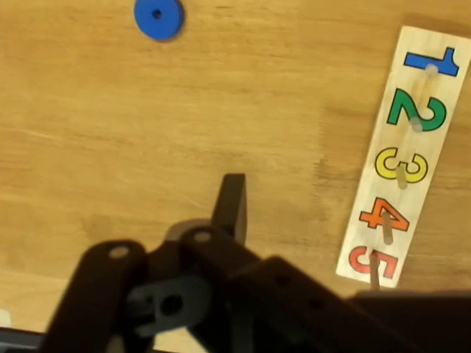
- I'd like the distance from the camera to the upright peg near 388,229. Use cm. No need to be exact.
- Approx. 39 centimeters.
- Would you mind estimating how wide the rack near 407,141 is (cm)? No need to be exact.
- Approx. 6 centimeters.
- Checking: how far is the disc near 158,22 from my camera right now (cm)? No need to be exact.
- Approx. 36 centimeters.
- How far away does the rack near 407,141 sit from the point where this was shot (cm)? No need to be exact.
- Approx. 36 centimeters.
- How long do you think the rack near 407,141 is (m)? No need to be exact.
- Approx. 0.22 meters.
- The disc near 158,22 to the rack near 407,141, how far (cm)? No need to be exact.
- Approx. 22 centimeters.
